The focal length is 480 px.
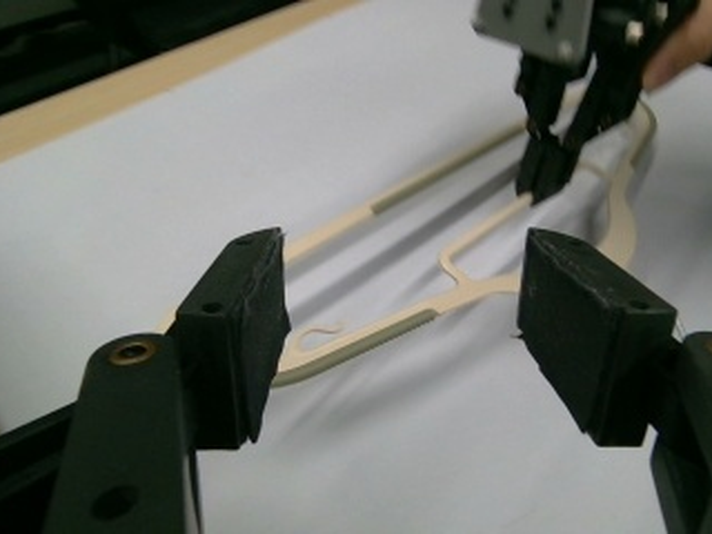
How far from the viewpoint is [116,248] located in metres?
0.30

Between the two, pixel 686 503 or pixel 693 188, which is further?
pixel 693 188

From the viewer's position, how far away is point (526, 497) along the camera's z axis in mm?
210

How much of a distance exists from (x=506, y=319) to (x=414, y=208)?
103 millimetres

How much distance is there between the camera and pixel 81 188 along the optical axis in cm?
34.4

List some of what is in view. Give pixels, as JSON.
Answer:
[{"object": "hanger", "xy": [459, 285]}]

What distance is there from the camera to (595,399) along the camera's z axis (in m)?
0.08

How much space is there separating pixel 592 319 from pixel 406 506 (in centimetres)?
16.1

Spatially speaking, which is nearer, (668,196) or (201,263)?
(201,263)

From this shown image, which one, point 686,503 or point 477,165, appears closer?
point 686,503

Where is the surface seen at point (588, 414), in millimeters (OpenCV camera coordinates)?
(39, 25, 79)

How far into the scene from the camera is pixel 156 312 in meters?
0.27

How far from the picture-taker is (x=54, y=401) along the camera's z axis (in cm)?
23.6

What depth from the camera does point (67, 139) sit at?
0.38 m

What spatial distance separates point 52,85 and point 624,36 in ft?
6.04

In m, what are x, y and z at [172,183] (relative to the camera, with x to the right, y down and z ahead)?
(-0.130, -0.059, 0.346)

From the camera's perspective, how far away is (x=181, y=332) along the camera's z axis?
0.250 feet

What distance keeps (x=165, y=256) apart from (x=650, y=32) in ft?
0.94
